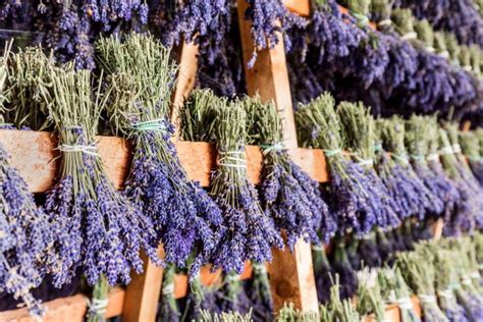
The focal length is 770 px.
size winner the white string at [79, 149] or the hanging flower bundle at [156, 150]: hanging flower bundle
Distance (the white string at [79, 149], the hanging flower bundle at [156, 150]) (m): 0.12
